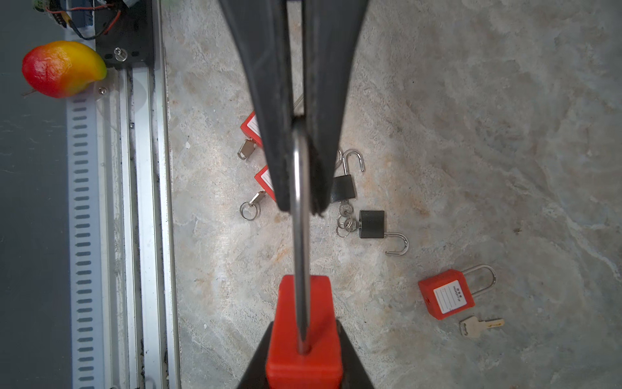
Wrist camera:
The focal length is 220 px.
- the loose brass key at x=480, y=325 camera distance: 26.5 cm
- true distance the loose brass key at x=480, y=325 to the red padlock at x=286, y=320: 31.1 cm
- the red padlock at x=286, y=320 depth (from camera): 7.4 cm
- depth to pixel x=269, y=289: 27.7 cm
- sensor-to-pixel x=315, y=373 distance: 6.1 cm
- depth reading for pixel x=199, y=91: 29.2 cm
- distance between pixel x=315, y=373 and pixel x=160, y=253: 29.2 cm
